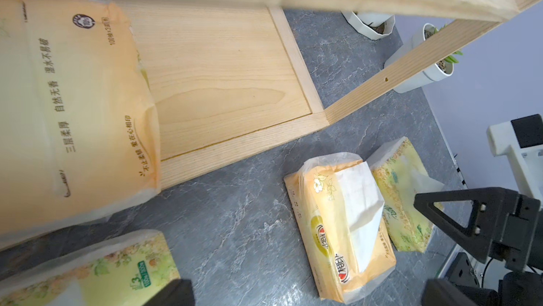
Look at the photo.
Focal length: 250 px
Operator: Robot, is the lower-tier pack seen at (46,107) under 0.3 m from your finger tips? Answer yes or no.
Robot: Yes
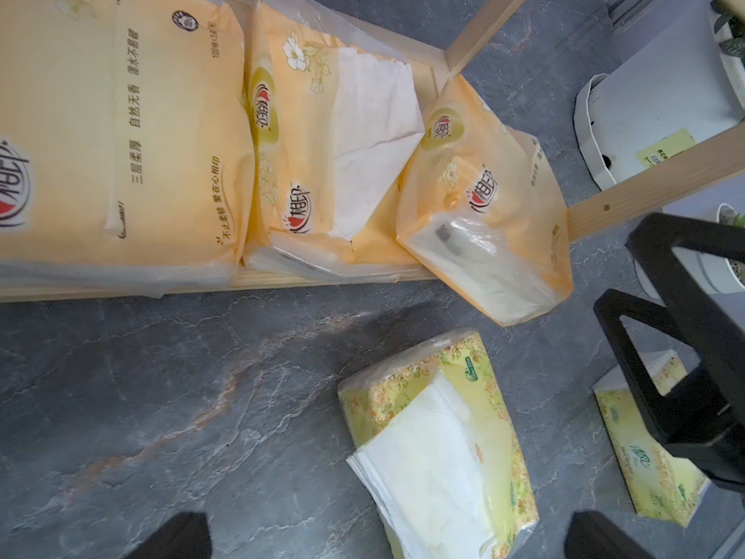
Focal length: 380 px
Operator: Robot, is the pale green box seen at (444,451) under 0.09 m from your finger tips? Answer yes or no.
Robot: No
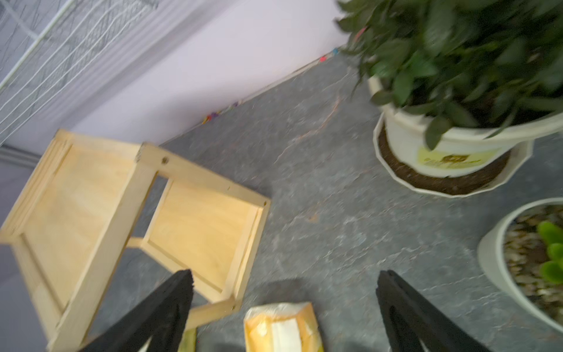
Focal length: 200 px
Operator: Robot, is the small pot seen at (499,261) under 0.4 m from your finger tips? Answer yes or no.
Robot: Yes
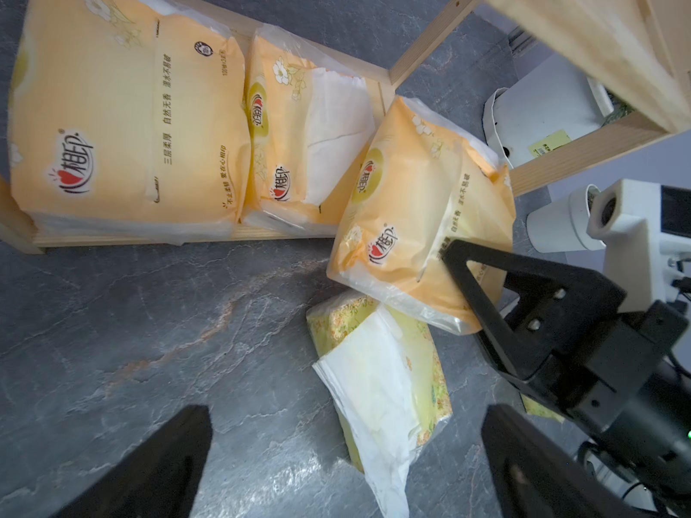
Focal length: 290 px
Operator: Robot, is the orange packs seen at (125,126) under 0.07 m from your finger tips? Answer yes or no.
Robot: No
